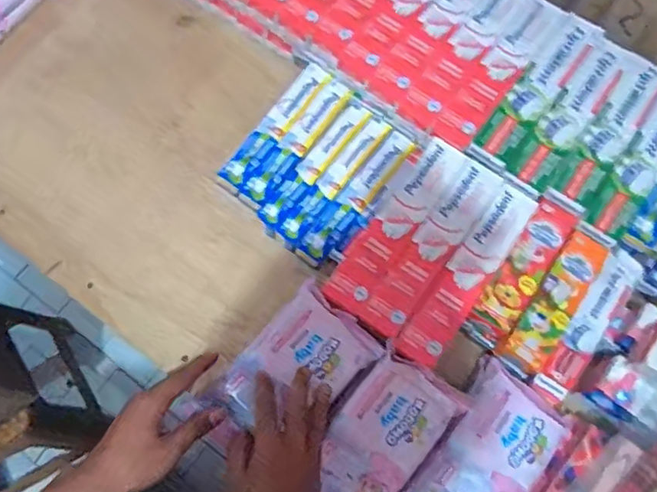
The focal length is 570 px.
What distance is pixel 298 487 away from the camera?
0.466 metres

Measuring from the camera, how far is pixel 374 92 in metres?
0.688

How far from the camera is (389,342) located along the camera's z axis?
58.6 centimetres

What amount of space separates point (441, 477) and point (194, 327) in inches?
11.68

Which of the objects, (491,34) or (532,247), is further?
(491,34)

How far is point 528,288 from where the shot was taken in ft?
2.060

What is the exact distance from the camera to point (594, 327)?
0.635 metres

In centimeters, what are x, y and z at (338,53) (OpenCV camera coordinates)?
(0.7, -22.1, 69.3)

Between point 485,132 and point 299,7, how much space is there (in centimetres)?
26.3

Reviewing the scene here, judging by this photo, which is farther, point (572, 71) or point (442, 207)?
point (572, 71)

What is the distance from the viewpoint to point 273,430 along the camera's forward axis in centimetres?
48.7

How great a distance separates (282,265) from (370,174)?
151 mm

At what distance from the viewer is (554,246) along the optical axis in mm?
645

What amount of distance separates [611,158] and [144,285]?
536 millimetres

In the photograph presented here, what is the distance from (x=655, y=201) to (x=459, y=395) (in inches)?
12.29

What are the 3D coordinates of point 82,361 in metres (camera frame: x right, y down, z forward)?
(-0.590, 0.276, 1.296)

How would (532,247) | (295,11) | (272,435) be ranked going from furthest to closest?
1. (295,11)
2. (532,247)
3. (272,435)

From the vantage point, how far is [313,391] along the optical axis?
0.552 metres

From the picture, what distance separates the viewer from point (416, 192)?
0.640m

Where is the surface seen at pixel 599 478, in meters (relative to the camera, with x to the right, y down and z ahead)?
(0.249, 0.218, 0.546)

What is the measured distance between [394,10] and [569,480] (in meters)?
0.548

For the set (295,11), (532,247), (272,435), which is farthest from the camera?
(295,11)
